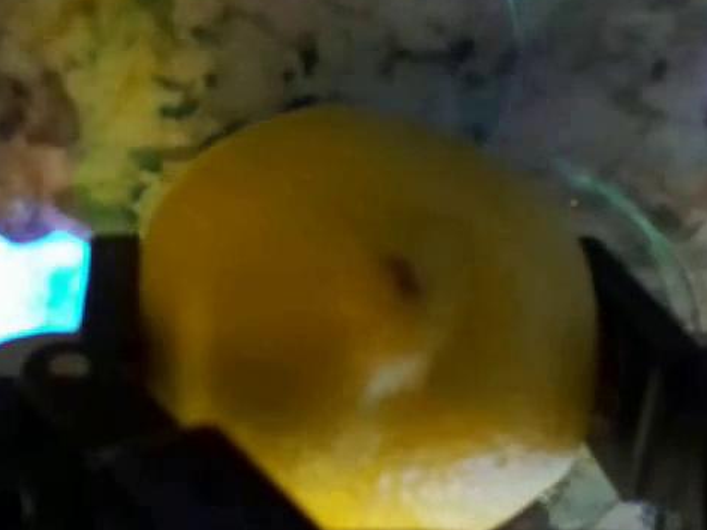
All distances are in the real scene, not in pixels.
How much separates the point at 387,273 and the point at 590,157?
0.247ft

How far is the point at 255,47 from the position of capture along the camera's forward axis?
0.587 ft

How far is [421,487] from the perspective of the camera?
0.451 feet

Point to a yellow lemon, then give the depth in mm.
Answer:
(349,193), 141 mm

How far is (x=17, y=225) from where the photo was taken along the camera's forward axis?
0.18m

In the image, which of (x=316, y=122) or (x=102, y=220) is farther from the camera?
(x=102, y=220)

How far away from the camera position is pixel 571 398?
0.480ft

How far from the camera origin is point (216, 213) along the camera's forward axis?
14.2 cm

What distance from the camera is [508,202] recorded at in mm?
150

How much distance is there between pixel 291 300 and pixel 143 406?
0.087 feet

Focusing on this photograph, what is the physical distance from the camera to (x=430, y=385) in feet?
0.44

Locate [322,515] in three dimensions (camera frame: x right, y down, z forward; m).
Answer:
(-0.004, 0.030, 0.136)

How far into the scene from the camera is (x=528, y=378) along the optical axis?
0.461 ft

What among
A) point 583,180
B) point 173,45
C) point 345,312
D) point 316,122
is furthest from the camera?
point 583,180

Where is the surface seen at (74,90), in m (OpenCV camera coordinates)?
(-0.046, -0.029, 0.176)

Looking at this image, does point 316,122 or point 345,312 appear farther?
point 316,122

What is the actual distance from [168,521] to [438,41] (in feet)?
0.38

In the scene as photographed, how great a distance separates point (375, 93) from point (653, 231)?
0.186ft
